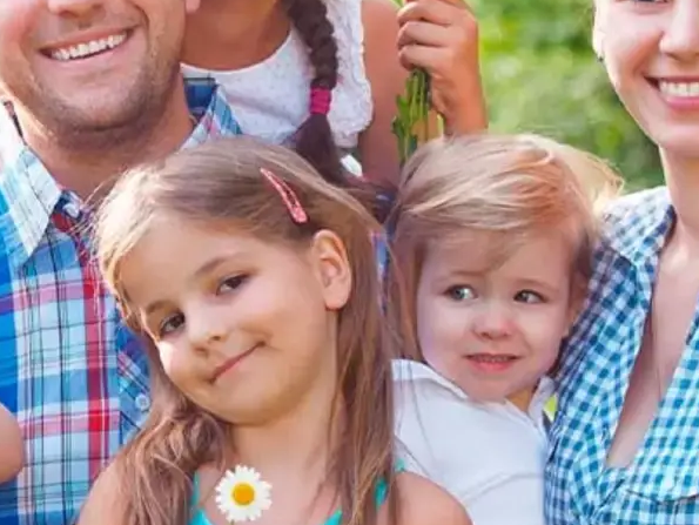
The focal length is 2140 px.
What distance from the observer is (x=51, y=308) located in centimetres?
380

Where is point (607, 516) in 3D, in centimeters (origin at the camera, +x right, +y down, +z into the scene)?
(41, 40, 339)

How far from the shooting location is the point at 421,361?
3691 mm

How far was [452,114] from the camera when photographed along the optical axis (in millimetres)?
4132

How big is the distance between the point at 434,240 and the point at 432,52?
0.58 metres

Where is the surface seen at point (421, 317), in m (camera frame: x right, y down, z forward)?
(0.12, 0.10, 3.69)

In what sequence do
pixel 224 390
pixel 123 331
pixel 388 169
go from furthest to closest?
pixel 388 169
pixel 123 331
pixel 224 390

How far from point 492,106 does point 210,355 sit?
1077 centimetres

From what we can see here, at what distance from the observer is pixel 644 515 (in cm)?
333

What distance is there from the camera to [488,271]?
3.62 m

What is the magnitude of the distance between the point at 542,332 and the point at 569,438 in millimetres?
187

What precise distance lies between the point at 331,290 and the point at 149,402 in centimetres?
59

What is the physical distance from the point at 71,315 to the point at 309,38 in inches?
41.9

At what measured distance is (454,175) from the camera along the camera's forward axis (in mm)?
3671

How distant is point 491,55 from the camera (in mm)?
13560

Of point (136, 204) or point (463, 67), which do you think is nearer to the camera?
point (136, 204)

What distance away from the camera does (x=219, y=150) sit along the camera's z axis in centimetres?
333

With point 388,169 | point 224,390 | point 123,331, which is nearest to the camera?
point 224,390

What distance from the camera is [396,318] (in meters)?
3.66

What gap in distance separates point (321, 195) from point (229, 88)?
1179 millimetres

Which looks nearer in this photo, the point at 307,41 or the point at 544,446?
the point at 544,446

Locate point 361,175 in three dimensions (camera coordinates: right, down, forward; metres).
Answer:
(0.02, -0.17, 4.24)

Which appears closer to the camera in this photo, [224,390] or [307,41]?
[224,390]
